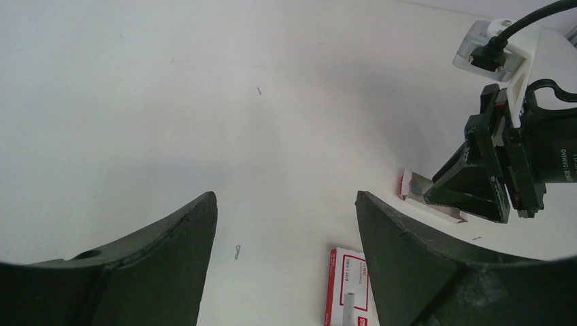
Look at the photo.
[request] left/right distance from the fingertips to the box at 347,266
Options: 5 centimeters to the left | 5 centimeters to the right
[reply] 5 centimeters to the right
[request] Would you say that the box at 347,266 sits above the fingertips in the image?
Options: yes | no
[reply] no
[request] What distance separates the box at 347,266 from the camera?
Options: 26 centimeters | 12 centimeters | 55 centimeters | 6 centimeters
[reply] 26 centimeters
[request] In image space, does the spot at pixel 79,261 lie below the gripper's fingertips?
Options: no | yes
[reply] yes
